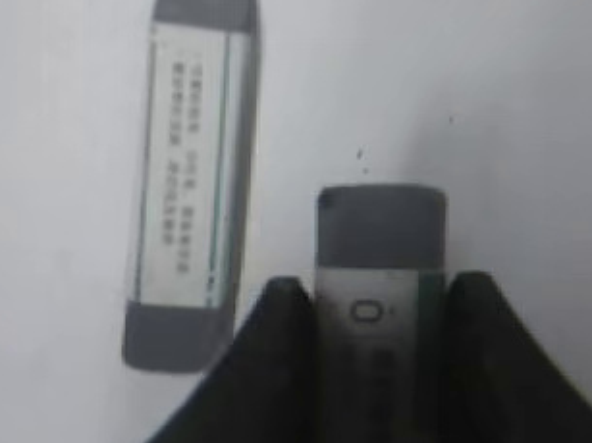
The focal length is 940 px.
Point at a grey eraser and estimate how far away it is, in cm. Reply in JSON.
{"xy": [378, 393], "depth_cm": 10.3}
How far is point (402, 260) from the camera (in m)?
0.102
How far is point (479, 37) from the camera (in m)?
0.150
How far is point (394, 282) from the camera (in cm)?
10.2
